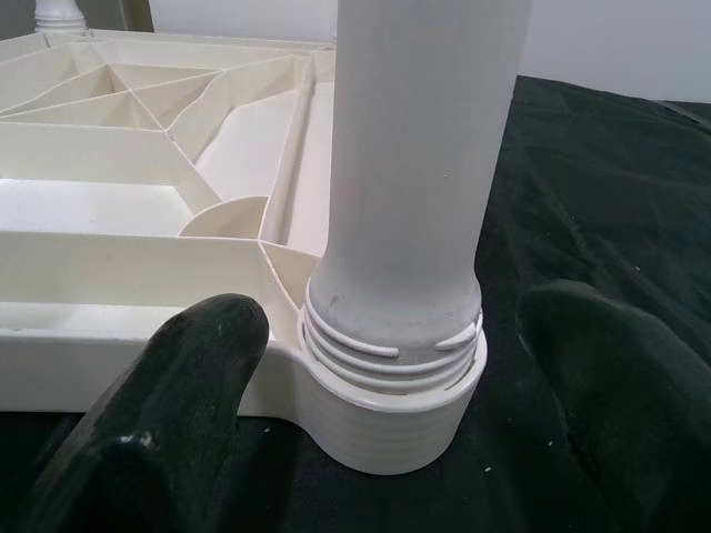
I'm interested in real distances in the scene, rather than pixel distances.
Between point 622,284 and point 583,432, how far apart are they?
0.449 feet

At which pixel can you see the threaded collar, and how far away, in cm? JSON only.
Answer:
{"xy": [391, 383], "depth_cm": 10.2}

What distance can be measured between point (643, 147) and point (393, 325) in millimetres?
380

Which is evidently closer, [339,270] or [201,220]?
[339,270]

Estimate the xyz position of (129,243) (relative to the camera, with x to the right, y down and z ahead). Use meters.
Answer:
(-0.073, -0.006, 0.142)

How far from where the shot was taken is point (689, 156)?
1.177 feet

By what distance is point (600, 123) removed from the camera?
0.43m

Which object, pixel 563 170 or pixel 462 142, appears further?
pixel 563 170

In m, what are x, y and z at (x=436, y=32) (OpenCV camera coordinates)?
(0.012, -0.036, 0.069)

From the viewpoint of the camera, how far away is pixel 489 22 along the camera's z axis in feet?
0.23

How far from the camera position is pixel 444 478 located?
11.4cm

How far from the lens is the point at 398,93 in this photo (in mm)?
75

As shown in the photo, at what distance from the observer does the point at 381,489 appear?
111 mm

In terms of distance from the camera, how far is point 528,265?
199mm

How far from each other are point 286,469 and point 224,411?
0.161ft

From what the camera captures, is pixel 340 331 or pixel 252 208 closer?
pixel 340 331

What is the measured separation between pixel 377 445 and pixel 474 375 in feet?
0.10

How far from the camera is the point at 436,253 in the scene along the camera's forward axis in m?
0.09
